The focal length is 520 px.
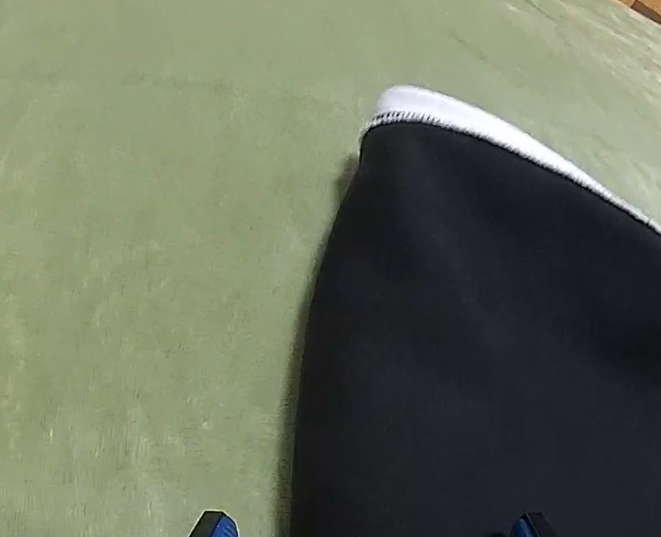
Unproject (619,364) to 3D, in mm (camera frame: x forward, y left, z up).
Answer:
(175, -112, -33)

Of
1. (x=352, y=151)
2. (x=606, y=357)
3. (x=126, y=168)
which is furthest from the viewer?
(x=352, y=151)

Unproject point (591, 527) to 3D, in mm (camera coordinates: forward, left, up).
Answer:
(144, -90, -85)

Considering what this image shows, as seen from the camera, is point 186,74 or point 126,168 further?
point 186,74

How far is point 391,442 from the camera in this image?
0.138 m

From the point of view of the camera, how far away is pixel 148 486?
128mm

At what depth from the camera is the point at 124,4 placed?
31.8 centimetres

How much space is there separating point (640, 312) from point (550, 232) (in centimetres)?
4.8

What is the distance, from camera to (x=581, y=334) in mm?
175

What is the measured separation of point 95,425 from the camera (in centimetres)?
13.6

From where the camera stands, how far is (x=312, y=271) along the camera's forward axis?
195mm

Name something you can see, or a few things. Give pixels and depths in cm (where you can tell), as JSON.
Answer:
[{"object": "green blanket", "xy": [48, 245], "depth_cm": 17.4}, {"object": "black pants", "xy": [534, 425], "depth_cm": 15.1}, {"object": "white band", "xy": [466, 119]}]

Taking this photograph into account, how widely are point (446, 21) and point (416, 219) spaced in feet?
1.134

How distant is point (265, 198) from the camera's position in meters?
0.216

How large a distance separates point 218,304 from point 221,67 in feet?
0.558

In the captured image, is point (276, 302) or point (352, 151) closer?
point (276, 302)

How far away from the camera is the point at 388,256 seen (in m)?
0.174

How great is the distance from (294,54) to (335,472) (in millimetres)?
263
